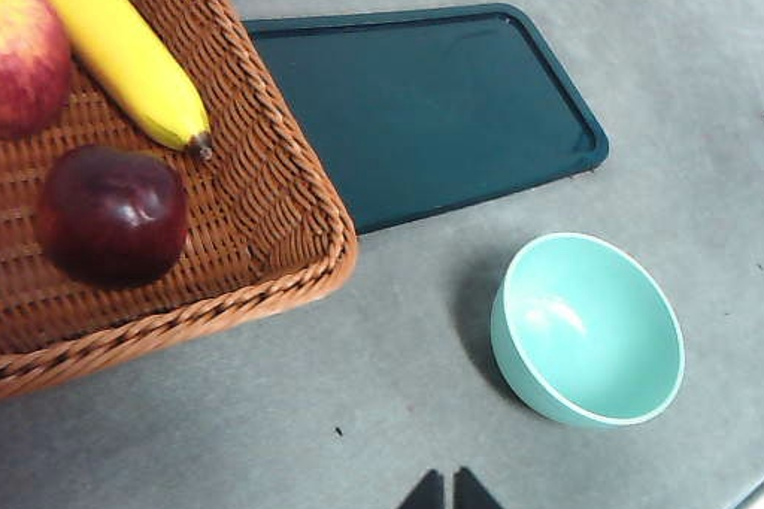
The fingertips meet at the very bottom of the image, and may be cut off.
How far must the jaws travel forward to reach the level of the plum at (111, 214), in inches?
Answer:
6.8 inches
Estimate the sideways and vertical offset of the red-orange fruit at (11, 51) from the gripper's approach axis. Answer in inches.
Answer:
left 7.5 inches, then up 3.1 inches
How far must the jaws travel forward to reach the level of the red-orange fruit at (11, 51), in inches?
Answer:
8.3 inches
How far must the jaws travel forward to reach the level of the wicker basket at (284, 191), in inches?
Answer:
9.7 inches
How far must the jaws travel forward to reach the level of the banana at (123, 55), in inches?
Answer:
10.3 inches
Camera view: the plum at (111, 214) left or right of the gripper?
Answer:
left
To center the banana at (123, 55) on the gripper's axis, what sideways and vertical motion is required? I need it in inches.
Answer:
left 6.5 inches, then up 3.1 inches
